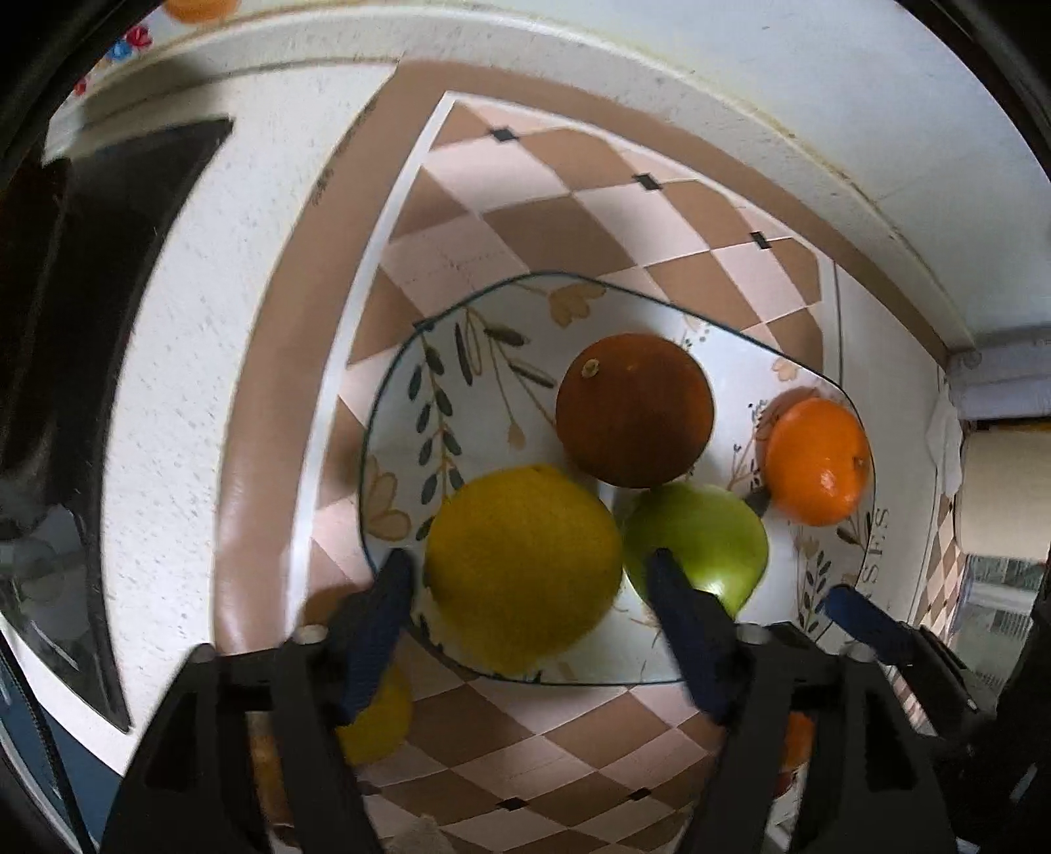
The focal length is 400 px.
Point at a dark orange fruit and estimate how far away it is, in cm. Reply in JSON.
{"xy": [634, 410], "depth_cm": 11.8}
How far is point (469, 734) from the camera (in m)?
0.16
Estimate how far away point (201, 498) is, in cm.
13.8
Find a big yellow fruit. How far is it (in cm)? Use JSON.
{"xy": [521, 566], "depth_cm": 9.8}
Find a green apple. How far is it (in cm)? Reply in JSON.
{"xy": [695, 546], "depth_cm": 13.4}
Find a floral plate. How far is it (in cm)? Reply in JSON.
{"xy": [474, 406], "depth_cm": 15.4}
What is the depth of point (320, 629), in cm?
7.6
